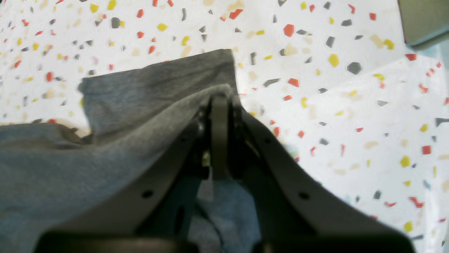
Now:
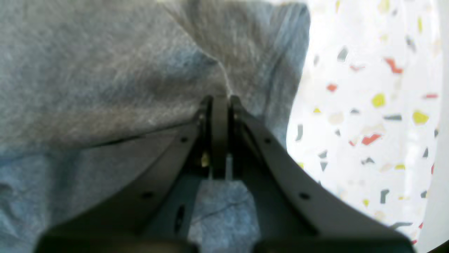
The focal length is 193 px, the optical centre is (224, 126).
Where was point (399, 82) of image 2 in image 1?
[427, 213]
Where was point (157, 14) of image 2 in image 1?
hidden
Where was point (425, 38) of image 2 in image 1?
[442, 182]
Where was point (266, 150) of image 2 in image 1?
on the gripper
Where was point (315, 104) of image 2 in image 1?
hidden
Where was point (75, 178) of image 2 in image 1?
out of view
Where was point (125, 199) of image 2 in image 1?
on the gripper
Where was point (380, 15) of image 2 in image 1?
[402, 169]
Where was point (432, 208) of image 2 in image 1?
out of view
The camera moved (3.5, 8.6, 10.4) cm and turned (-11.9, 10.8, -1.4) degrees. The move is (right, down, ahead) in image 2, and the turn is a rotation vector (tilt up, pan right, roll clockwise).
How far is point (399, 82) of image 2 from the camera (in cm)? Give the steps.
In image 1: (427, 213)
Lens distortion: too large to triangulate
Depth by eye ≈ 15.1 cm
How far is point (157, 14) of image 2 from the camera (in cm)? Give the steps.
In image 1: hidden, so can't triangulate
Depth by eye ≈ 11.6 cm
